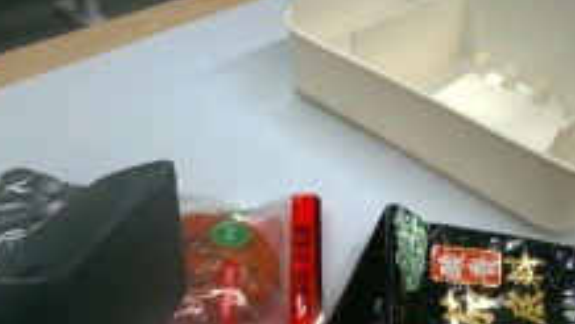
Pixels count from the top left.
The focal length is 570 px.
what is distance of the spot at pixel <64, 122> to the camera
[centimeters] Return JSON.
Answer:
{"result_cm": 36.7}
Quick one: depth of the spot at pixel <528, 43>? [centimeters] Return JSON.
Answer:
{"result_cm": 39.1}
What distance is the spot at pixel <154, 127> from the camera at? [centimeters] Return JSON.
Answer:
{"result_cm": 36.7}
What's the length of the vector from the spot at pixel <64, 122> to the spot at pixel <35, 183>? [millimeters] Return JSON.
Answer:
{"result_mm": 74}
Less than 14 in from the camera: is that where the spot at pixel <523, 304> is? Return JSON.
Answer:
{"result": true}
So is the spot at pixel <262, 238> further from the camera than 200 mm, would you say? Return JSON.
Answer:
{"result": true}
